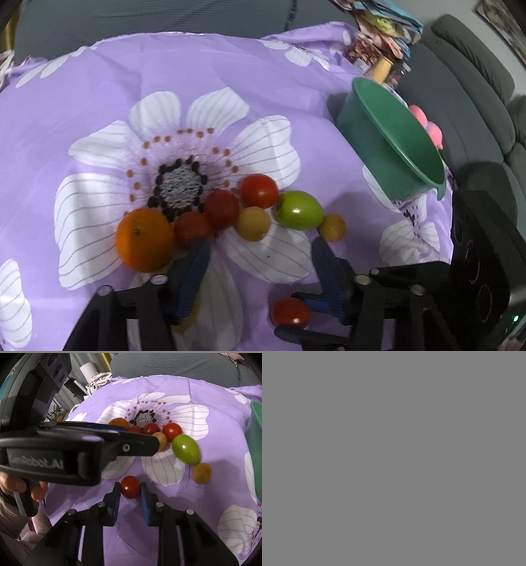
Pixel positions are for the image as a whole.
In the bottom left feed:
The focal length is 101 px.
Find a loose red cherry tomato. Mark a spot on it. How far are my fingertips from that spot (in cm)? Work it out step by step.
Where the fingertips would meet: pixel (132, 487), depth: about 12.9 cm
Loose red cherry tomato: pixel (130, 487), depth: about 10.8 cm
Ahead = object depth - fingertip depth = 10.8 - 12.9 = -2.1 cm
Right of the fingertips: about -0.2 cm
Down from the fingertips: about -0.7 cm
Straight-line distance = sqrt(ahead^2 + right^2 + down^2) = sqrt((-2.1)^2 + (-0.2)^2 + (-0.7)^2) = 2.2 cm
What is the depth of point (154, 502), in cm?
8.3
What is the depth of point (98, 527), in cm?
5.3
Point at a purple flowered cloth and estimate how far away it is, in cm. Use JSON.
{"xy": [204, 394], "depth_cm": 18.3}
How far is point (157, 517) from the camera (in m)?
0.07
